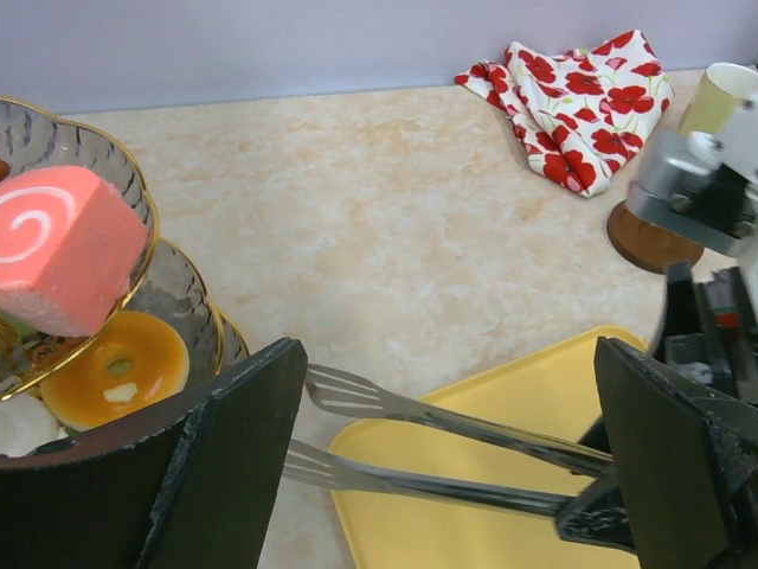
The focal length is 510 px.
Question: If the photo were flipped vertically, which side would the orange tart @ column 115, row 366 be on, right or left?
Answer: Left.

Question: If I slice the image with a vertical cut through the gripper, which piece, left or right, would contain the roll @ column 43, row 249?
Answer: Left.

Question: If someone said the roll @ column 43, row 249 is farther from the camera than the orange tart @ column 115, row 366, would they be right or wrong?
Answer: Wrong.

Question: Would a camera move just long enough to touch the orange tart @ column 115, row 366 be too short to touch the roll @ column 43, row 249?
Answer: No.

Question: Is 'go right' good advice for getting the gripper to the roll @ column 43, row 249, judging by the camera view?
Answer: No.

